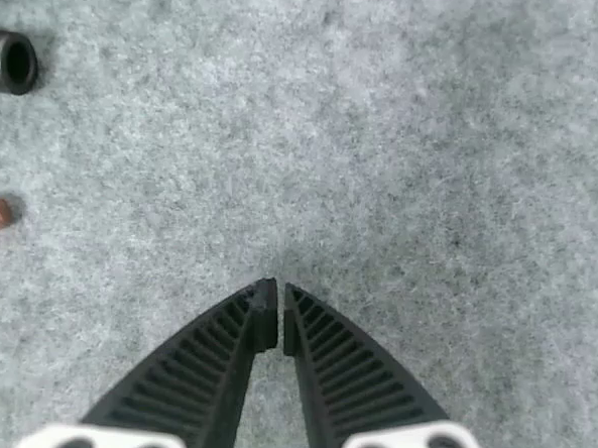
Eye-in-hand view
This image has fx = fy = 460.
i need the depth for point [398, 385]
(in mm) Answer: Roughly 93 millimetres from the viewpoint.
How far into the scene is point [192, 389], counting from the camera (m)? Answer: Its depth is about 0.089 metres.
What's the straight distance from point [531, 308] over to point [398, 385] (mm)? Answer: roughly 68 millimetres
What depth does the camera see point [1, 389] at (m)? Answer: It's 0.133 metres away.
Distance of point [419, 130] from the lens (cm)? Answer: About 14.2 centimetres.
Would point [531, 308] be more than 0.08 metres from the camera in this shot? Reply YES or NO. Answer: YES
